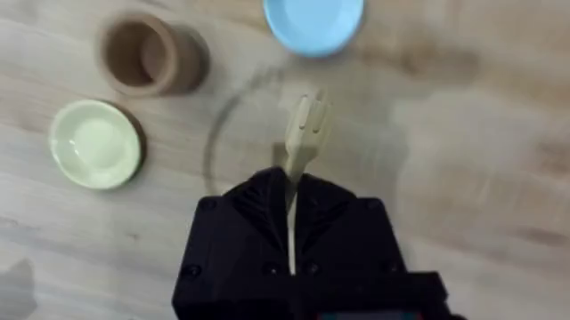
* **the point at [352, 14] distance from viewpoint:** 10.2 in.
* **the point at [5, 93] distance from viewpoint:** 11.5 in.
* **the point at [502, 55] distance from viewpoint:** 10.7 in.
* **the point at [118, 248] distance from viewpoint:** 12.5 in.
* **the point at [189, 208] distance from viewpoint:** 12.1 in.
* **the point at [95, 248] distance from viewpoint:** 12.5 in.
